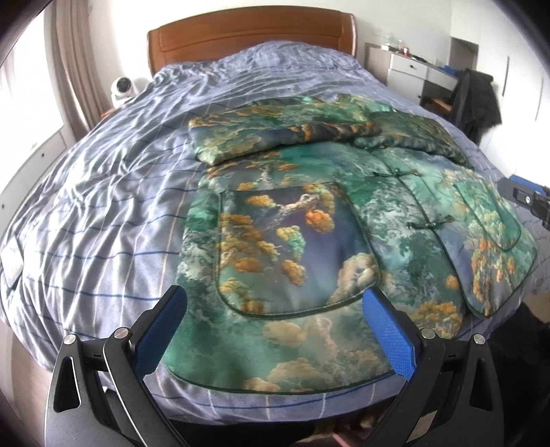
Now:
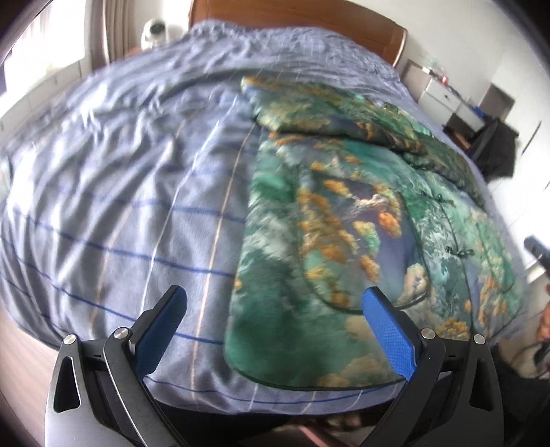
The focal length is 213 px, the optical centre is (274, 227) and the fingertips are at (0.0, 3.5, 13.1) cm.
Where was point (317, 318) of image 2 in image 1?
[232, 326]
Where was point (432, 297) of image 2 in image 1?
[388, 285]
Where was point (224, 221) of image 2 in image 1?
[169, 256]
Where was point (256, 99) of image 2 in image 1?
[194, 140]
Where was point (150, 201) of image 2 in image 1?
[118, 253]
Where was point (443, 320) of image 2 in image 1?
[414, 307]
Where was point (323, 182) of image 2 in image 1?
[247, 200]
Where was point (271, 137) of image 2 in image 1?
[209, 171]
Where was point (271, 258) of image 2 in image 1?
[190, 280]
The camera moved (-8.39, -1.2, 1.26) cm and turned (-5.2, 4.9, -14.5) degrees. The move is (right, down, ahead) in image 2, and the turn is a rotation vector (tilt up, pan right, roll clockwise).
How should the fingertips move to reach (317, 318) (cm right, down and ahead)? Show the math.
Same point in image 1: (232, 326)
Lens distortion: too large to triangulate
Depth: about 12.5 cm
Right of the camera: about 2.8 cm
Down from the camera: about 5.8 cm
Offset = (right, down, depth) - fingertips = (2.8, 5.8, 12.5) - (0.0, 3.5, 13.1) = (2.8, 2.3, -0.6) cm
Would the fingertips close on that exact spot? no
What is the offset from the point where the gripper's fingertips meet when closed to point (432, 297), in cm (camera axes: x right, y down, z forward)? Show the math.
Same point in image 1: (388, 285)
Lens distortion: too large to triangulate
Depth: about 15.5 cm
Right of the camera: about 15.3 cm
Down from the camera: about 6.7 cm
Offset = (right, down, depth) - fingertips = (15.3, 6.7, 15.5) - (0.0, 3.5, 13.1) = (15.3, 3.2, 2.4) cm
Would the fingertips close on that exact spot? no
